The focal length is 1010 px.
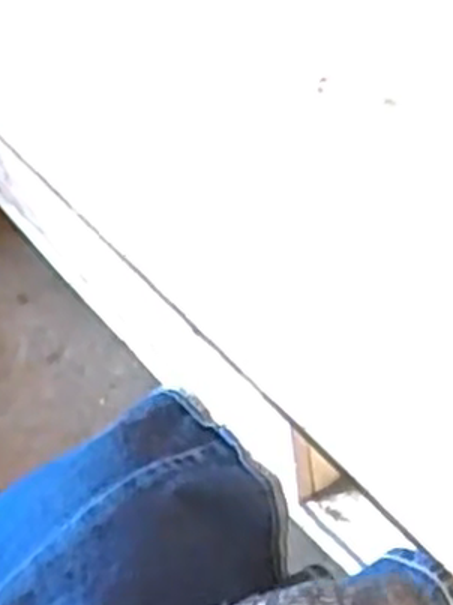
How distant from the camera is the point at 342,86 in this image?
85.5 centimetres

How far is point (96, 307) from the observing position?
1.087 m

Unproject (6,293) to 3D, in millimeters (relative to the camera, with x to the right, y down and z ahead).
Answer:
(-254, -10, 1194)

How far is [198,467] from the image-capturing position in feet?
1.456

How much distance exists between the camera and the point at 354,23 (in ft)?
2.890

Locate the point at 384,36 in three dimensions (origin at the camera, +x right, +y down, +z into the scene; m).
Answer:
(0.137, -0.229, 0.869)

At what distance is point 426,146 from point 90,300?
412mm

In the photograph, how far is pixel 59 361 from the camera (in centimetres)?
112.0

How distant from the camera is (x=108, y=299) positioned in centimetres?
107.2

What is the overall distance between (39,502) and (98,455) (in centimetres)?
3.2

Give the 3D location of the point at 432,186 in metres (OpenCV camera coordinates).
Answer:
(0.177, -0.099, 0.861)

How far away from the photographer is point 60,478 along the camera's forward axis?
0.431m

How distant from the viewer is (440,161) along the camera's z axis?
0.855 metres

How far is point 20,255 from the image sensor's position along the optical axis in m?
1.232

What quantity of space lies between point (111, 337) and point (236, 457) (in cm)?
65.7

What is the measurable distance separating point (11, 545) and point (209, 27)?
0.586m

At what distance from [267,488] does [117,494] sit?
0.072 meters
